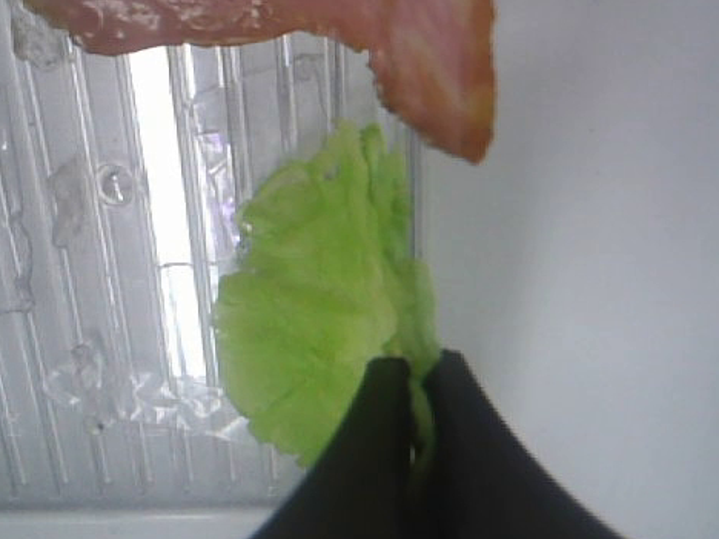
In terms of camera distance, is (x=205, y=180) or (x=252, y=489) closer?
(x=205, y=180)

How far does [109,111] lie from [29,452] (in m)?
0.098

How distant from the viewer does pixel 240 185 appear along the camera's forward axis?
0.582ft

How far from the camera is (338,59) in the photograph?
6.43 inches

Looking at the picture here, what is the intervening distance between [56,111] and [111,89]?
0.54 inches

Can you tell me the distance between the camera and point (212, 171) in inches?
6.94

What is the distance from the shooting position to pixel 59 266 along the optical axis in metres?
0.189

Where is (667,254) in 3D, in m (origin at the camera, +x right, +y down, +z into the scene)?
(0.073, -0.004, 0.179)

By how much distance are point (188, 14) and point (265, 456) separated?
115mm

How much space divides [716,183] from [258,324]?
11.0 centimetres

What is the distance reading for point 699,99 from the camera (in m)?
0.162

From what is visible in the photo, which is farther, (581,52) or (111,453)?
(111,453)

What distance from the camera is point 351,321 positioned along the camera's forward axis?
16.5cm

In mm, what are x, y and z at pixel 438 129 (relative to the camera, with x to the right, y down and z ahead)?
(10, -17, 93)

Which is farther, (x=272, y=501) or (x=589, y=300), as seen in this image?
(x=272, y=501)

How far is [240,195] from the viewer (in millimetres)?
179

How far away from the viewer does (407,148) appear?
0.170m
